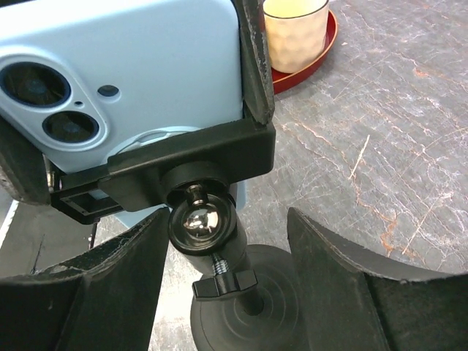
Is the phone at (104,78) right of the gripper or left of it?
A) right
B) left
B

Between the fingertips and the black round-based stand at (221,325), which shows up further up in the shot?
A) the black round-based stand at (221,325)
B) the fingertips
B

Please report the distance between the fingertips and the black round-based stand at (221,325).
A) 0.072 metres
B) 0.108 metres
B

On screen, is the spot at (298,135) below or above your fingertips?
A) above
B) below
A

